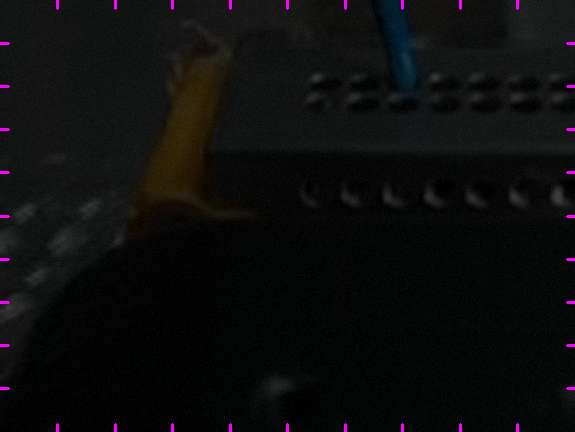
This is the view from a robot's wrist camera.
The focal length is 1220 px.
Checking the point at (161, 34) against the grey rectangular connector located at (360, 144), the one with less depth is the grey rectangular connector located at (360, 144).
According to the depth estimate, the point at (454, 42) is 0.33 m from the camera.
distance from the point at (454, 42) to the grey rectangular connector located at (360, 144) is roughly 0.23 m
